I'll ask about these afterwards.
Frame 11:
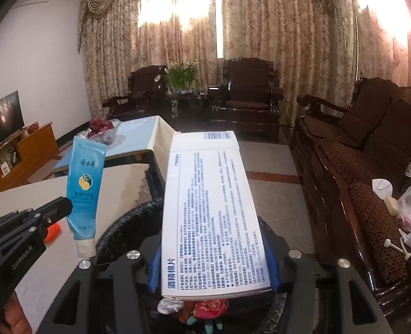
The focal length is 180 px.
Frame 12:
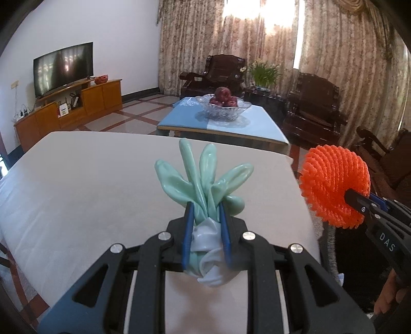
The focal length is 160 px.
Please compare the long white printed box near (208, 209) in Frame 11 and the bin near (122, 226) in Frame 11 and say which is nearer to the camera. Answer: The long white printed box
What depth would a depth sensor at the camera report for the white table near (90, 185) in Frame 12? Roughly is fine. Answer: Approximately 33 cm
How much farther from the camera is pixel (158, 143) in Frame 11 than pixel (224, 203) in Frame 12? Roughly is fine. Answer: 74 cm
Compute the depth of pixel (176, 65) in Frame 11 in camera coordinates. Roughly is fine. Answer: Approximately 191 cm
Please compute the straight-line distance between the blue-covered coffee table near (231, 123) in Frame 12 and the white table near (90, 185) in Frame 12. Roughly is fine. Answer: Approximately 61 cm
